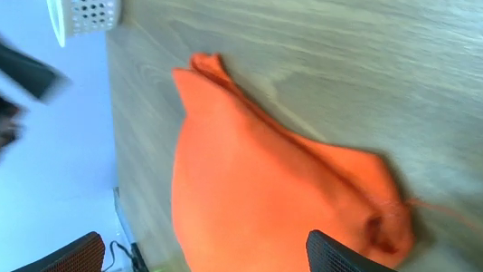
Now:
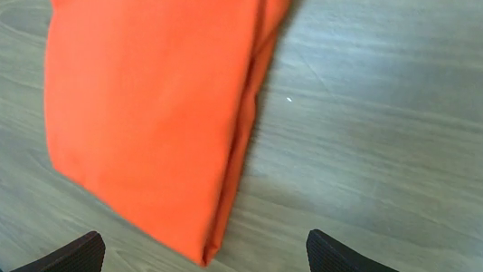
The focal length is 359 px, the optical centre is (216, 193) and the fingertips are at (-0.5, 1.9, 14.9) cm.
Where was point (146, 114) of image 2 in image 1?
[237, 270]
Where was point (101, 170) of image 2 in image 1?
out of view
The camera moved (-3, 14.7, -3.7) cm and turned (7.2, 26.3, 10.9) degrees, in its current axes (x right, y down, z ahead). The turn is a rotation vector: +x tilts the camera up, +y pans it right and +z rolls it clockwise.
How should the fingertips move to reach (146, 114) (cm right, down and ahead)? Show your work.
Same point in image 1: (237, 270)
Lens distortion: small
Without the rotation = (237, 270) rotated by (-7.2, -26.3, -10.9) degrees = (84, 338)
Shift in y = 338 - 114 = 224 px
Pixels from centre = 338 - 193 = 145 px
Depth = (focal length × move down - pixels from centre × move ahead) / shift = (359 × 14.7 - 145 × (-3.7)) / 224 = (5277.3 - (-536.5)) / 224 = 5813.8 / 224 = 26.0 cm
Right of the camera = (x - centre x) × depth / focal length = (146 - 216) × 26.0 / 359 = -5.1 cm
Down from the camera = (y - centre y) × depth / focal length = (114 - 193) × 26.0 / 359 = -5.7 cm
Offset = (right, down, depth) - fingertips = (-5.1, -5.7, 26.0) - (-0.5, 1.9, 14.9) = (-4.6, -7.6, 11.1) cm
Between the fingers? no
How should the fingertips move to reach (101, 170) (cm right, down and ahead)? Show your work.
Same point in image 1: out of view, so can't triangulate
Depth ≈ 30.1 cm
Right of the camera = (x - centre x) × depth / focal length = (101 - 216) × 30.1 / 359 = -9.6 cm
Down from the camera = (y - centre y) × depth / focal length = (170 - 193) × 30.1 / 359 = -1.9 cm
Offset = (right, down, depth) - fingertips = (-9.6, -1.9, 30.1) - (-0.5, 1.9, 14.9) = (-9.1, -3.8, 15.2) cm
Between the fingers? no
